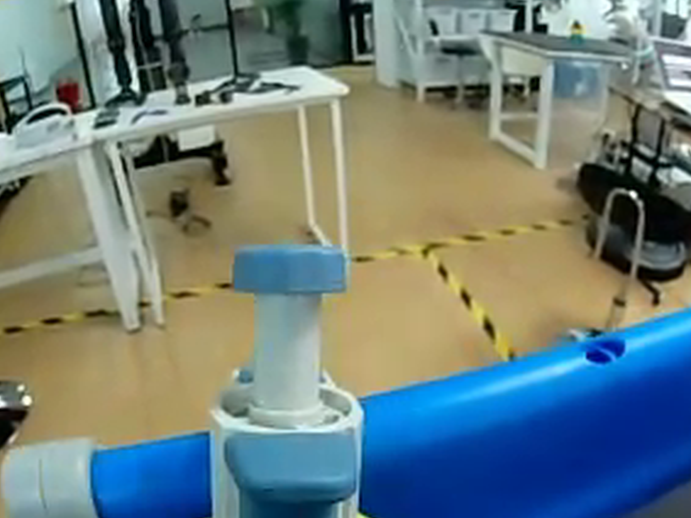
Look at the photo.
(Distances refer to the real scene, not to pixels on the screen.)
The distance separating pixel <511, 86> and pixel <96, 516> is roughly 4.88m.
Pixel <670, 328> sits 0.14m from the camera.
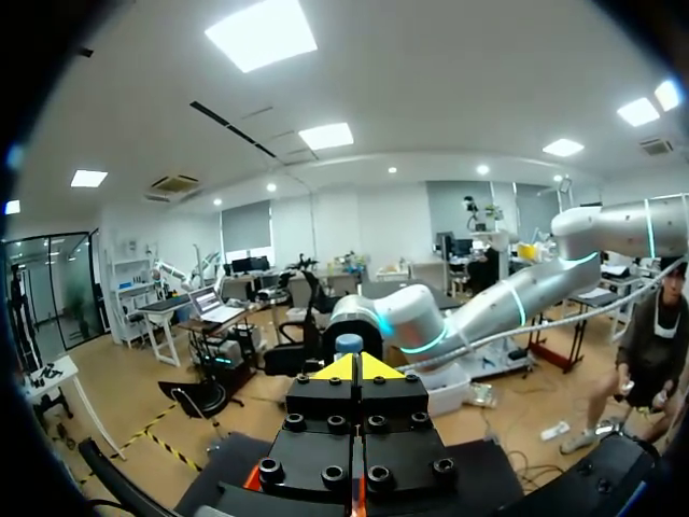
The distance separating pixel <238, 357> and pixel <196, 223> is roughly 4.19m.
Pixel <399, 127> sits 2.42m from the camera.
